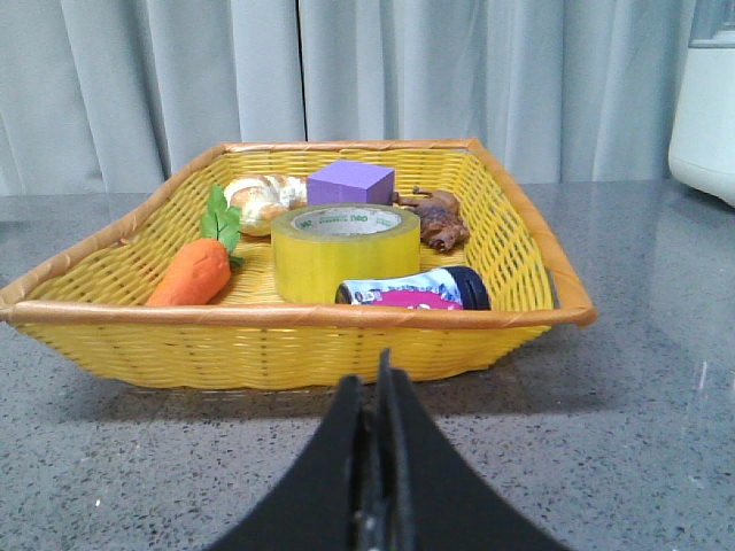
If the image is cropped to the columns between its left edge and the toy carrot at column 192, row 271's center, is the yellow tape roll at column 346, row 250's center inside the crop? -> no
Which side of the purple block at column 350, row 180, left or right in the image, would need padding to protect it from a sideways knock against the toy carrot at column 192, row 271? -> left
